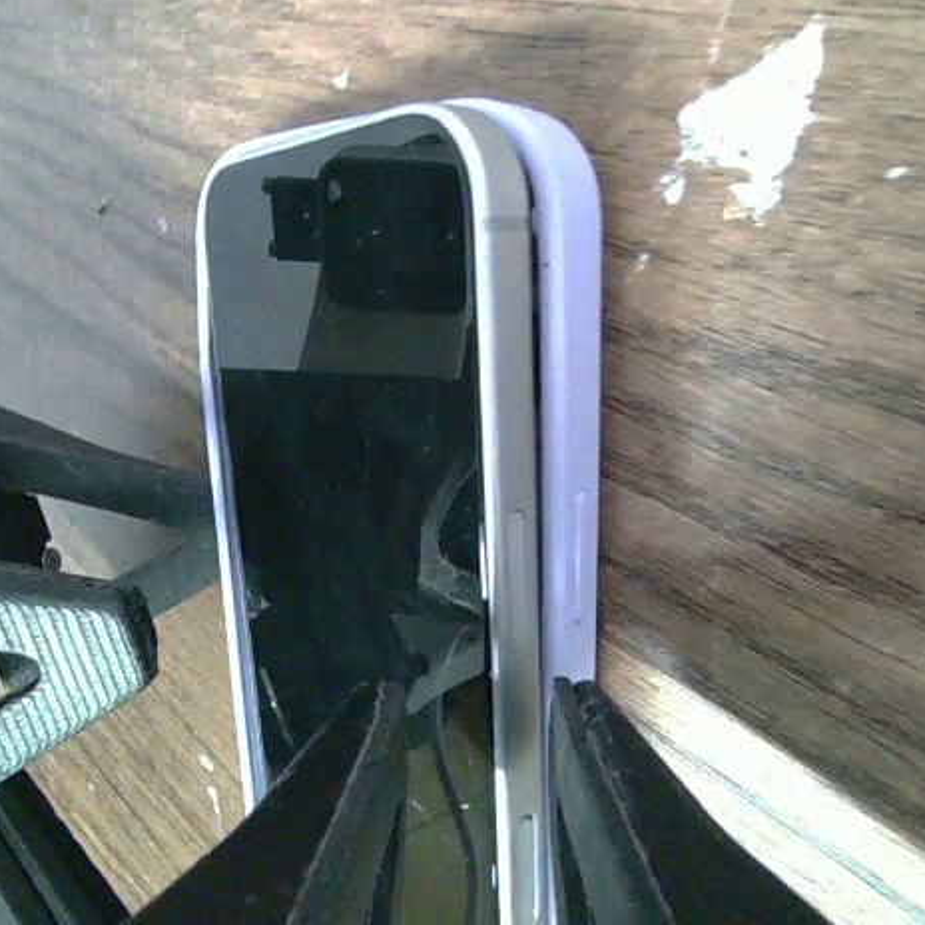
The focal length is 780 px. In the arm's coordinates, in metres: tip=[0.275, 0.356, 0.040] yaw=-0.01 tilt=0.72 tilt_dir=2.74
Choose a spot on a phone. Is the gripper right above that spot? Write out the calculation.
Phone: at (369, 272)
Going straight down, the gripper lands at: (494, 716)
Error right in the image ≈ -0.022 m
Error up in the image ≈ 0.056 m
Image right, in the arm's axes = (cos(yaw), sin(yaw)) = (cos(-0.01), sin(-0.01)) = (1.000, -0.010)
Image up, in the arm's axes = (-sin(yaw), cos(yaw)) = (0.010, 1.000)
Move = error right × image right + error up × image up = -0.022 × (1.000, -0.010) + 0.056 × (0.010, 1.000) = (-0.021, 0.056) m
New position = tip + move = (0.275, 0.356) + (-0.021, 0.056) = (0.254, 0.412) m
Length of the move = √((-0.021)² + 0.056²) = 0.060 m
Lined up (within 0.02 m)? 0.060 ≥ 0.02, so no
